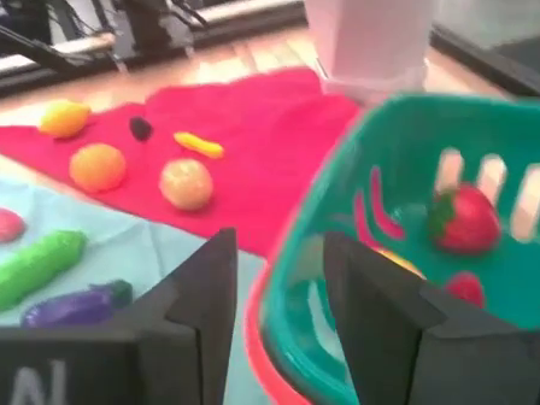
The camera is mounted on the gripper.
When the red-and-green strawberry located at <463, 223> is pulled away from the purple eggplant, which side of the red-and-green strawberry located at <463, 223> goes last, right or left?
A) right
B) left
Answer:
B
Assuming the lens faces north, is the green cucumber east or west of the red-and-green strawberry located at <463, 223>?
A) east
B) west
Answer:
B
With y growing downward, would a filter keeping objects whose y is smaller than the y of the red-and-green strawberry located at <463, 223> keep the purple eggplant?
A) yes
B) no
Answer:
B
In the camera's view, which way, left or right, should the green cucumber be pushed to move it toward the gripper?
A) left
B) right
Answer:
B
Reading the picture as a north-up map, is the purple eggplant further south than the red-and-green strawberry located at <463, 223>?
A) no
B) yes
Answer:
B
With 12 o'clock as straight ahead, which is closer to the direction of the purple eggplant for a viewer in front of the camera looking back at it: 9 o'clock or 3 o'clock?
A) 9 o'clock
B) 3 o'clock
Answer:
B
